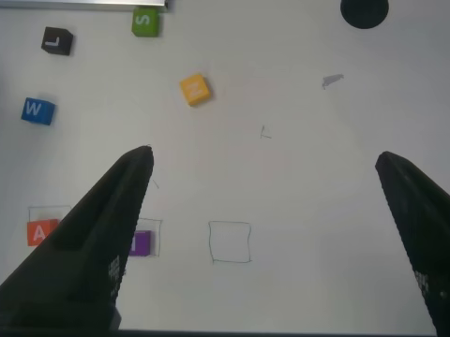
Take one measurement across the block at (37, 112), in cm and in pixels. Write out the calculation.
Physical size ≈ 2.9 cm
Edges: (35, 123), (41, 100)
Size in the image = √((41 - 35)² + (123 - 100)²) = 24 px
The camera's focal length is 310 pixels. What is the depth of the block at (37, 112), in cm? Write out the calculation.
Depth = focal length × physical size / size in the image = 310 × 2.9 / 24 = 37.5 cm
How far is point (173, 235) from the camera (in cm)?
37.0
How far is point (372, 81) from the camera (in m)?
0.37
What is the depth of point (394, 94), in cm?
36.8
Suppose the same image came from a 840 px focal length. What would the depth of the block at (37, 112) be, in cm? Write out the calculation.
Depth = focal length × physical size / size in the image = 840 × 2.9 / 24 = 101.5 cm
